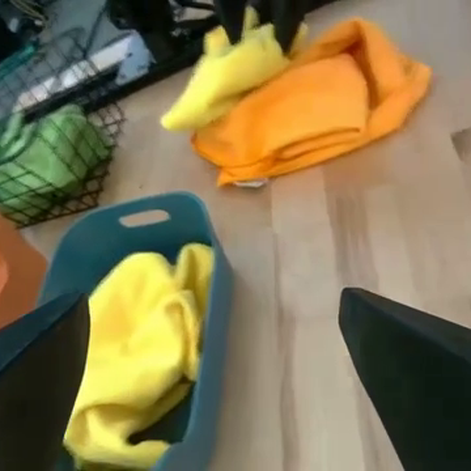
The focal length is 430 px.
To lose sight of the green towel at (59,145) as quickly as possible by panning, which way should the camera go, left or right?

right

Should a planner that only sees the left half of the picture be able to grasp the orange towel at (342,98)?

no

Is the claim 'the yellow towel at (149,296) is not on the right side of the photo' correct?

yes

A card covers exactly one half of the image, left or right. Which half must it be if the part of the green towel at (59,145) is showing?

right

